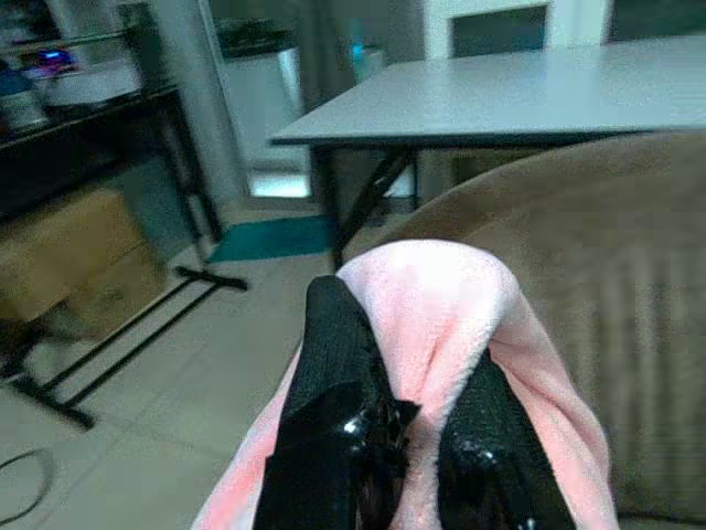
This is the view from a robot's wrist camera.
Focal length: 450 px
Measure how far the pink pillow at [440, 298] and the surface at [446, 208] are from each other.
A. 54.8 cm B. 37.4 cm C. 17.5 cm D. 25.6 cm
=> B. 37.4 cm
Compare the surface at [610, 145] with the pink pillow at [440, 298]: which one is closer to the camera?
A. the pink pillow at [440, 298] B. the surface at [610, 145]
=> A. the pink pillow at [440, 298]
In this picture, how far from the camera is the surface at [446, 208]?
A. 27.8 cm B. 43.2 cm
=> B. 43.2 cm
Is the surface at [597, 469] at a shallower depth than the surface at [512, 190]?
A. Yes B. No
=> A. Yes
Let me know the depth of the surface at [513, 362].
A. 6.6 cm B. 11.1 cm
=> B. 11.1 cm
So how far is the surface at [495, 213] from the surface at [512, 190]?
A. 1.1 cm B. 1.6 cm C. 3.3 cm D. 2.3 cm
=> C. 3.3 cm
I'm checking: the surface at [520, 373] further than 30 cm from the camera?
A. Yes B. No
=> B. No
